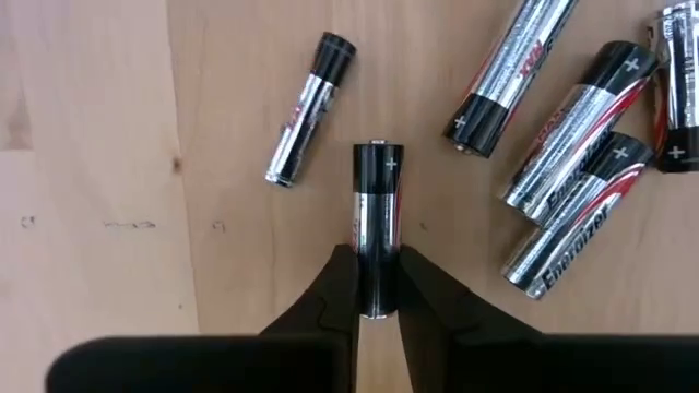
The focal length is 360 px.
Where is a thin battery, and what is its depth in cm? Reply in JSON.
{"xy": [540, 262], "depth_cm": 9.1}
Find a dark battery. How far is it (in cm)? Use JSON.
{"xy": [377, 154], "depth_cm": 8.6}
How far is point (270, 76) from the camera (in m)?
0.09
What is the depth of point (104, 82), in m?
0.10
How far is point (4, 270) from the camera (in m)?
0.11
